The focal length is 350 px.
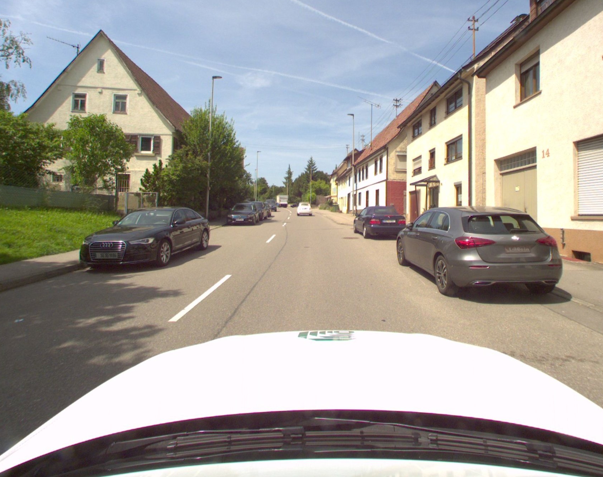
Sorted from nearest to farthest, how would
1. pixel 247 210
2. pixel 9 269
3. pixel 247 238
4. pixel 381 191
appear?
pixel 9 269 → pixel 247 238 → pixel 247 210 → pixel 381 191

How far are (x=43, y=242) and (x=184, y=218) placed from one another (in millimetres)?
3762

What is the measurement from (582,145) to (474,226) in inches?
216

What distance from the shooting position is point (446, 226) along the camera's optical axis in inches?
230

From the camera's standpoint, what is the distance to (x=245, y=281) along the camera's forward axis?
6.86 m

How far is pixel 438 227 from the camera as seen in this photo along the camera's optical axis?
6.17 metres

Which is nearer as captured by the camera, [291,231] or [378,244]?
[378,244]

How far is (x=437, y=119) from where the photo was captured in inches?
686

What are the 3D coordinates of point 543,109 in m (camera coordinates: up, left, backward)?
(3.61, -6.92, -9.13)

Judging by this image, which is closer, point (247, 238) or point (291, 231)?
point (247, 238)

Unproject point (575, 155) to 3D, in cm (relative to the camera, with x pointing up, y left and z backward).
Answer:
(203, -689, -810)

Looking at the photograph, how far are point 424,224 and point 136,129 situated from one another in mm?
20961

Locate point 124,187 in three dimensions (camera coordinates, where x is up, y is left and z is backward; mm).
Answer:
(3255, 11087, -22316)

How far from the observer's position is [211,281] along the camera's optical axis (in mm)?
6904

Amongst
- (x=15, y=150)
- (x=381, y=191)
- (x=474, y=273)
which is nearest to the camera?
(x=474, y=273)

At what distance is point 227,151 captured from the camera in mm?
23866

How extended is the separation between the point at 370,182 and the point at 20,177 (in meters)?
22.5

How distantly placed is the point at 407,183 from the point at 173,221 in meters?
17.5

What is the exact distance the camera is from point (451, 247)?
5.36 metres

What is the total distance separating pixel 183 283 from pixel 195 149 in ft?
60.7

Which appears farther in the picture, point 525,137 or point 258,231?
point 258,231

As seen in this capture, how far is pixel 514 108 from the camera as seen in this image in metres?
10.5

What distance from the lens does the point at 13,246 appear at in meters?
9.47
